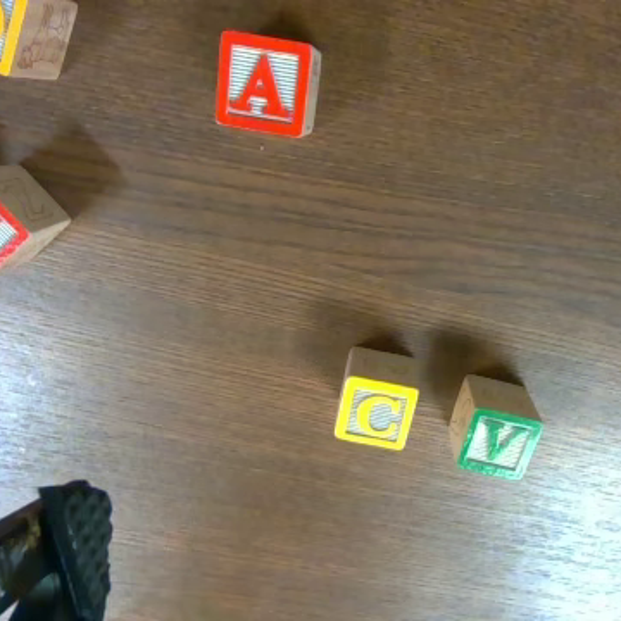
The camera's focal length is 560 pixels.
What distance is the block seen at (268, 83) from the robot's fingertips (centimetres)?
14.7

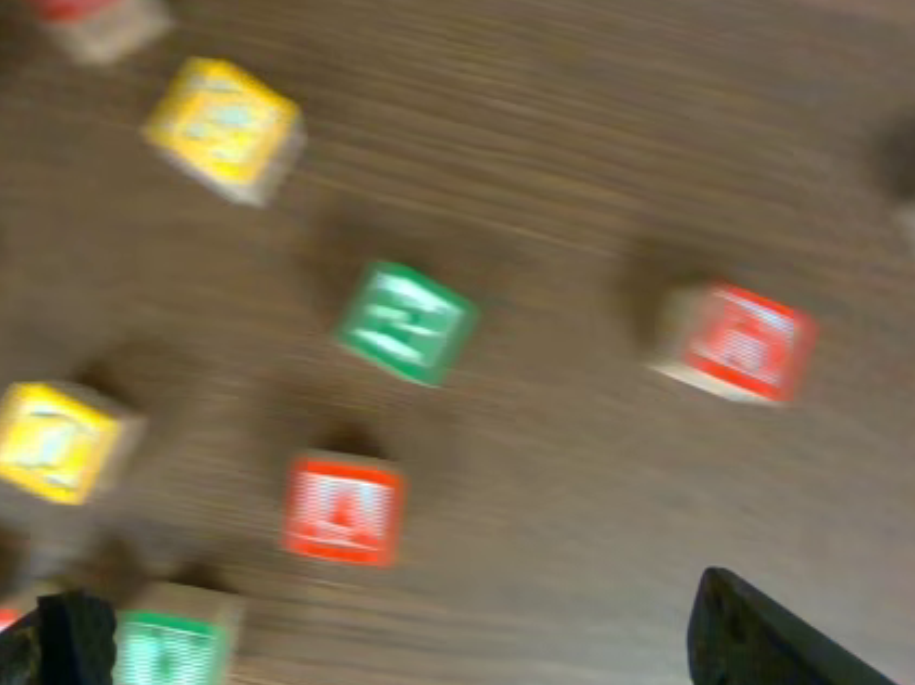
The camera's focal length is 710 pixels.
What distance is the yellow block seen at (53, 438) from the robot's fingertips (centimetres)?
16.3

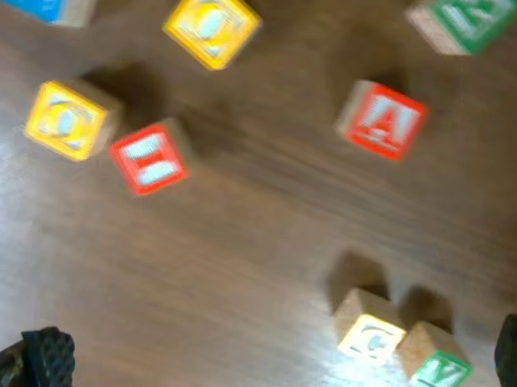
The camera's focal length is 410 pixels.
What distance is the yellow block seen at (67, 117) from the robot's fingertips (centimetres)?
16.2

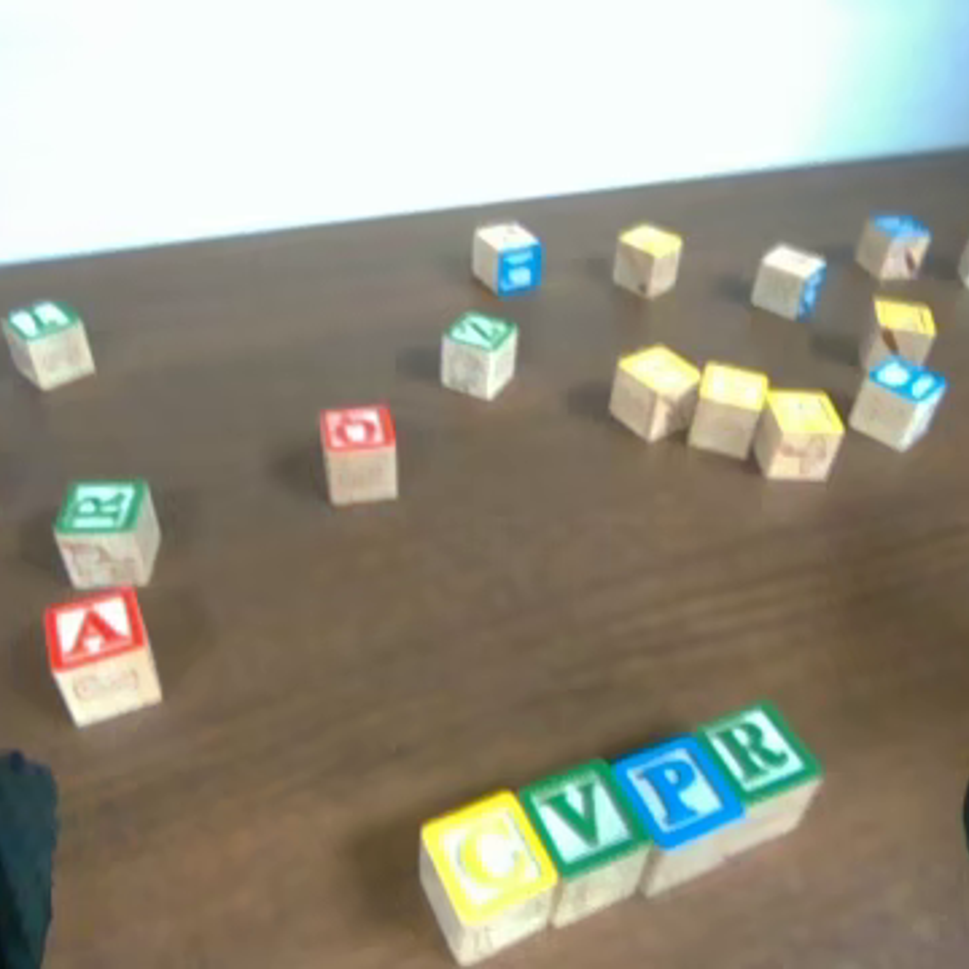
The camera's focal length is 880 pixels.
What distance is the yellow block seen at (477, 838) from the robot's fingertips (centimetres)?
16.5

